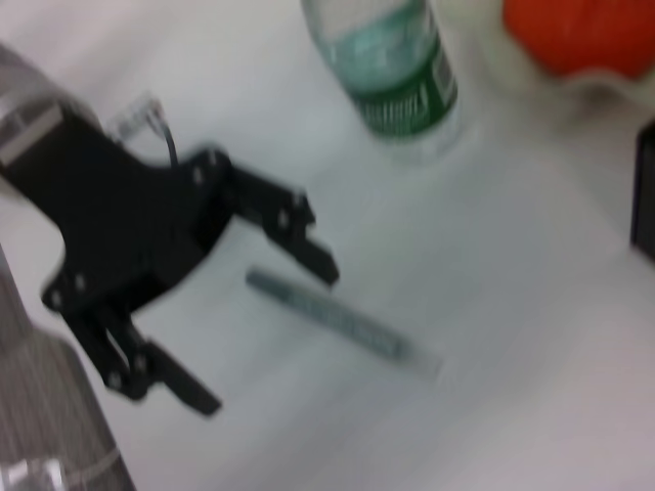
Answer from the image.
- the surface at 238,253–the surface at 438,164 distance: 136 mm.
- depth at the surface at 244,454: 339 mm.
- the surface at 438,164 z-depth: 367 mm.
- depth diff the surface at 314,295 - the surface at 299,205: 114 mm.
- estimated depth of the surface at 287,415: 338 mm.
- range to the surface at 238,253: 395 mm.
